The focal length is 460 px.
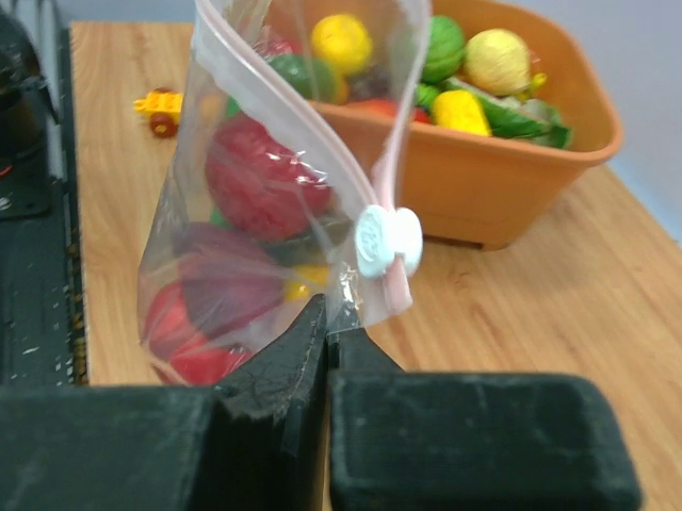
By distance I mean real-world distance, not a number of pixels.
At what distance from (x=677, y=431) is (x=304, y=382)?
1.667 feet

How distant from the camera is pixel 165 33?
25.81 inches

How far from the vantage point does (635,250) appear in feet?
1.893

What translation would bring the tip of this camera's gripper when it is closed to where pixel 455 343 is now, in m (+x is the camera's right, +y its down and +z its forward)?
(0.115, 0.069, 0.296)

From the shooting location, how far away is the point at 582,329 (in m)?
0.486

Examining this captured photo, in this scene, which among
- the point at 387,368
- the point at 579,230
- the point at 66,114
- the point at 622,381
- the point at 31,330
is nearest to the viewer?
the point at 387,368

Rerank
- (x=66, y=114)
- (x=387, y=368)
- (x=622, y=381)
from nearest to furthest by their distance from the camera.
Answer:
(x=387, y=368) < (x=622, y=381) < (x=66, y=114)

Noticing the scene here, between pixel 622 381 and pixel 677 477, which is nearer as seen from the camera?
pixel 677 477

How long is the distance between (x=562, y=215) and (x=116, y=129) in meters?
0.558

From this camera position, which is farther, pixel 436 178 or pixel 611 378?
pixel 611 378

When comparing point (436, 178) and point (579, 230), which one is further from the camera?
point (579, 230)

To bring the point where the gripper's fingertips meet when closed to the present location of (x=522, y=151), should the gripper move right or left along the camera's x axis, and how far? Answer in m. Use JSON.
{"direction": "right", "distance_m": 0.152}

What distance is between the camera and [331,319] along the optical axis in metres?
0.122

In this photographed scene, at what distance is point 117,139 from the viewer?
518 mm

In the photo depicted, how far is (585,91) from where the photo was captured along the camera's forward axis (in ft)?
1.548

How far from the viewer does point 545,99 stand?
20.90 inches

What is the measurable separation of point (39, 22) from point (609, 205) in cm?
81.2

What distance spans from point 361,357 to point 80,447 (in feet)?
0.219

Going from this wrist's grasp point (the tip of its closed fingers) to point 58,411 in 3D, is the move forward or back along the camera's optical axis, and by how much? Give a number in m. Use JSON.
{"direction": "back", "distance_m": 0.117}

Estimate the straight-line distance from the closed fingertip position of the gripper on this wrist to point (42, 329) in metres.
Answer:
0.337

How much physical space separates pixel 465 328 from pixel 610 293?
20.4cm

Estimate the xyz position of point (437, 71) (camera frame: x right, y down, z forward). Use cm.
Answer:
(11.1, -21.2, 52.3)

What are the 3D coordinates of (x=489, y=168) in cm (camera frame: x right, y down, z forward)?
(12.9, -7.5, 39.4)

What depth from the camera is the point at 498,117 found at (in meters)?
0.466

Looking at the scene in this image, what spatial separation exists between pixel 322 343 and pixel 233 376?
1.04 inches

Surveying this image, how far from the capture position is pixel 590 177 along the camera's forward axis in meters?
0.652

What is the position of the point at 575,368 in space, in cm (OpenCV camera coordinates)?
(23.7, 11.5, 45.5)
